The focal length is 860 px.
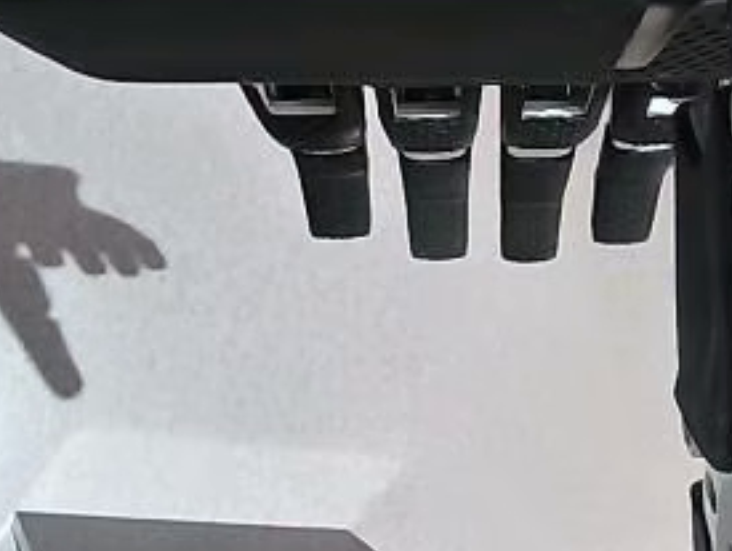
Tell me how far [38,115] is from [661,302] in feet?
2.199

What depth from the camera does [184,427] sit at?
2.296ft

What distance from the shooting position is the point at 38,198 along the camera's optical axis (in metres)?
0.661

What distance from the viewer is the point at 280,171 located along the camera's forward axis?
75.2cm

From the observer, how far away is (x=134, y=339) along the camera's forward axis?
2.251ft

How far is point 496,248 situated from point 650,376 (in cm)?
26.5

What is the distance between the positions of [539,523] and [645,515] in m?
0.159

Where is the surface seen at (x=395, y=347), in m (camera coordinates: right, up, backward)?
(0.028, -0.068, -0.798)

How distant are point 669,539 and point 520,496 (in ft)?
0.774

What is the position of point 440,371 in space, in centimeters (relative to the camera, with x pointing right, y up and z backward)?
(7.2, -9.4, -82.2)

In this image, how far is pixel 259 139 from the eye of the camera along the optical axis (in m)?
0.746

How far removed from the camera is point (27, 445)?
644 mm

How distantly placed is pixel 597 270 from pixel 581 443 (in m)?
0.193

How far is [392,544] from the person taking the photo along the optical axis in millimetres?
786

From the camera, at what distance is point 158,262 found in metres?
0.698

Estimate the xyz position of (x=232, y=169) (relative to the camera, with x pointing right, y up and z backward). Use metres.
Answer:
(-0.107, 0.087, -0.732)

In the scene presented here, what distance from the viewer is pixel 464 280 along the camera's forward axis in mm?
841
